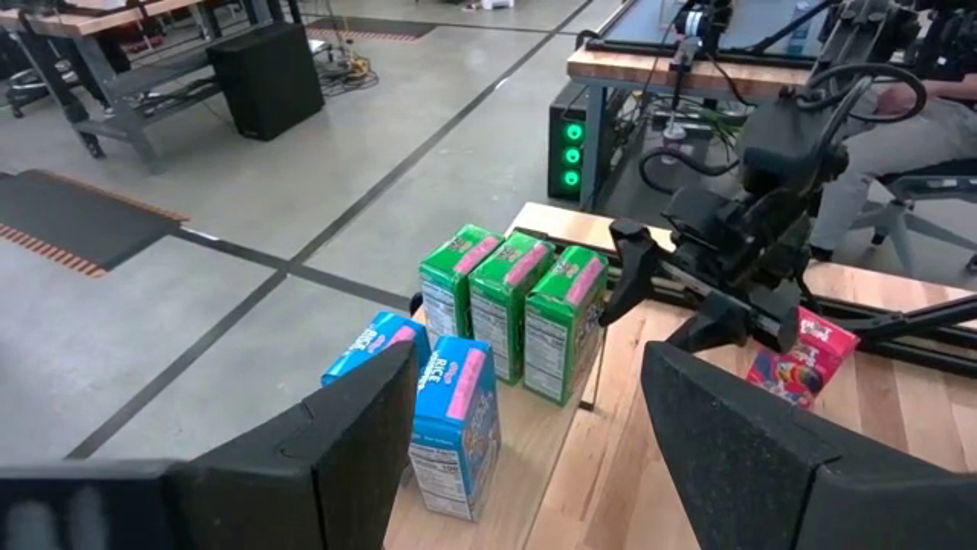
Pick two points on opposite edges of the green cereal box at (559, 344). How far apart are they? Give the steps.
Actual size: about 13.8 cm
Endpoints: (554, 400), (570, 247)
Apparent size = sqrt((570 - 554)^2 + (400 - 247)^2) = 154 px
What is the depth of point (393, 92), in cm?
376.8
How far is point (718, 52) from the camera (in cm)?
153.4
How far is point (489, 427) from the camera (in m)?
0.36
